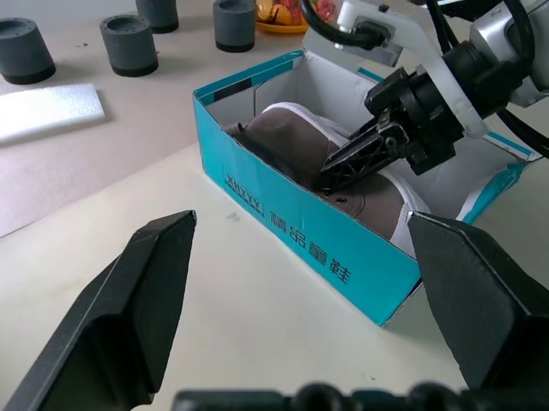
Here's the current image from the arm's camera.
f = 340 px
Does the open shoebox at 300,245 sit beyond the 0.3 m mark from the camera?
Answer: No
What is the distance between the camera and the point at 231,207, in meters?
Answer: 0.272
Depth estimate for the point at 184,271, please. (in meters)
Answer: 0.090
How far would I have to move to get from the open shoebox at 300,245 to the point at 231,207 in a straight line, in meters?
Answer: 0.069
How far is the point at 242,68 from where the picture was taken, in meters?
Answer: 0.422
